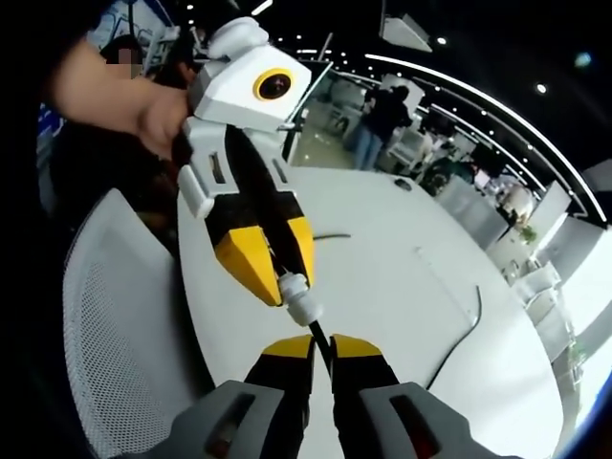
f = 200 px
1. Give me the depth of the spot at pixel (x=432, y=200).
100.6 cm
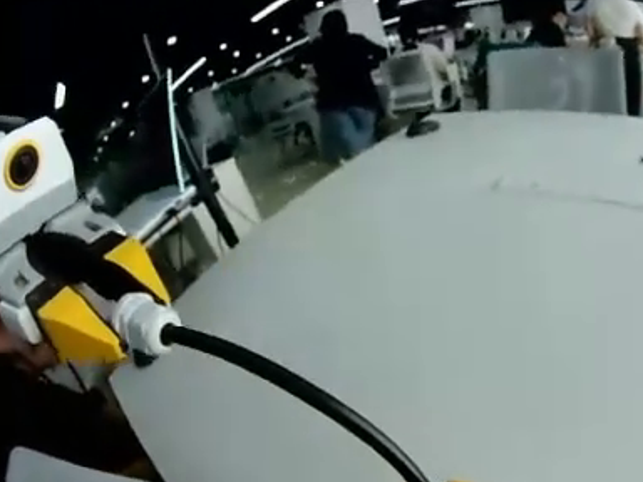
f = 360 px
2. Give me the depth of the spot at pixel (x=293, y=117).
460.8 cm
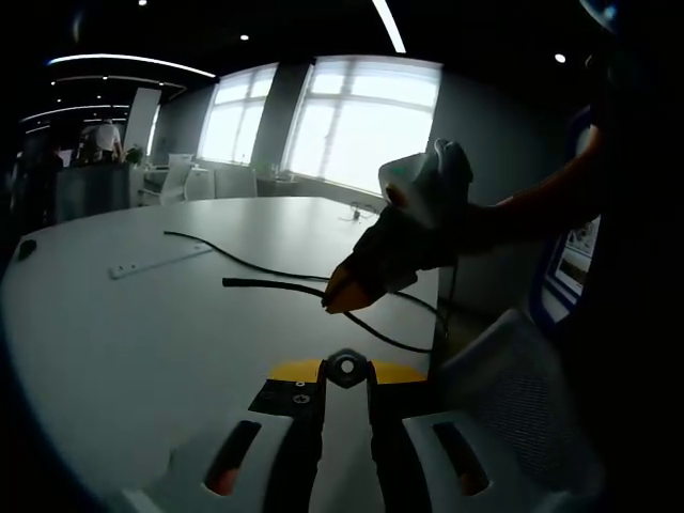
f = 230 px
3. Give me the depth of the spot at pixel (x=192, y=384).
19.3 cm
